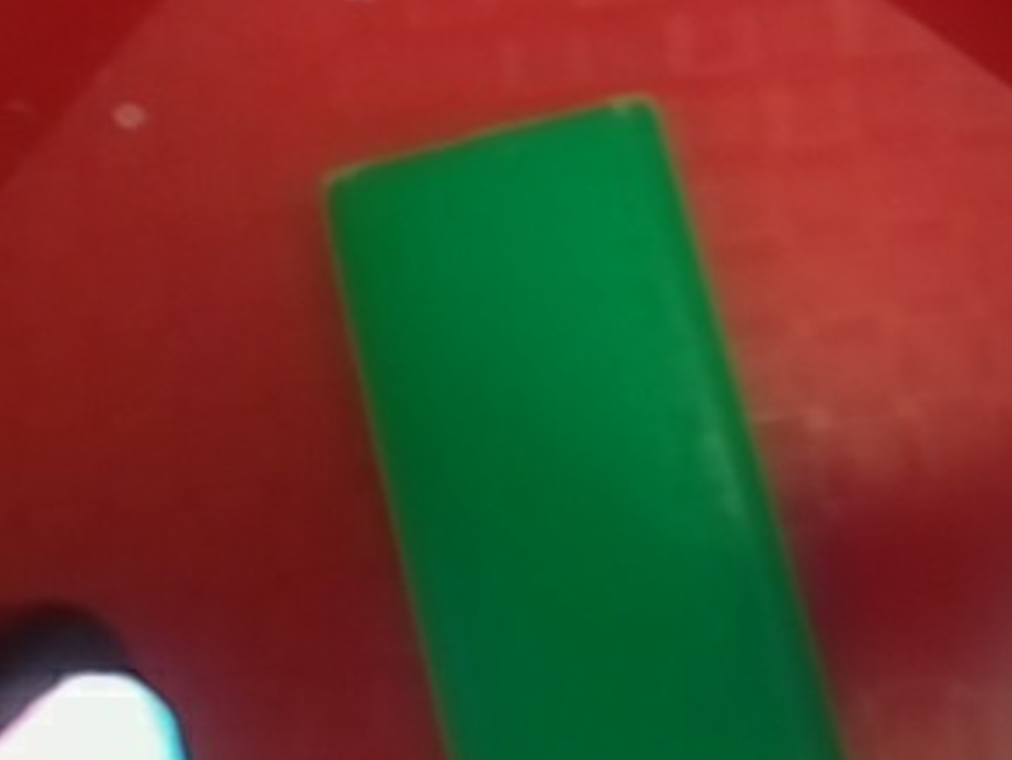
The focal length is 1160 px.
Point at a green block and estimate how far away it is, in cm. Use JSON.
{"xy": [572, 506], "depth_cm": 8.8}
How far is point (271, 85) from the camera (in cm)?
10.9
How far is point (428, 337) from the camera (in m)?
0.090
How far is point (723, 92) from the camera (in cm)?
10.9
